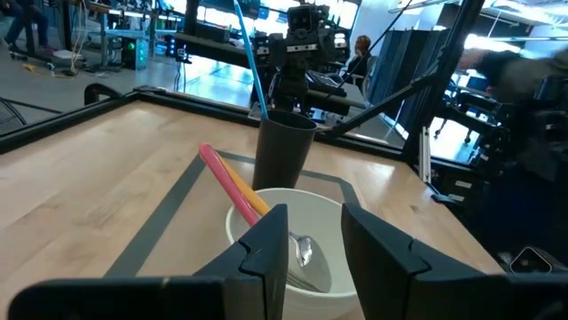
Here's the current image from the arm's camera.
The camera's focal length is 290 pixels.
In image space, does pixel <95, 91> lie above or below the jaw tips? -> above
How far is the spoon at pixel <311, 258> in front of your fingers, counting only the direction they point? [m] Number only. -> 0.141
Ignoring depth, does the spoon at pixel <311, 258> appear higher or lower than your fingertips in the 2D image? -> lower
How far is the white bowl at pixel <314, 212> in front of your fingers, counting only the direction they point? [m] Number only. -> 0.197
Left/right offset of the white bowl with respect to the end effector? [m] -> right: 0.022
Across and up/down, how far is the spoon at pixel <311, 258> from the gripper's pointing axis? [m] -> right: 0.014, down: 0.132
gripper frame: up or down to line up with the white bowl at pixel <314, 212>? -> down
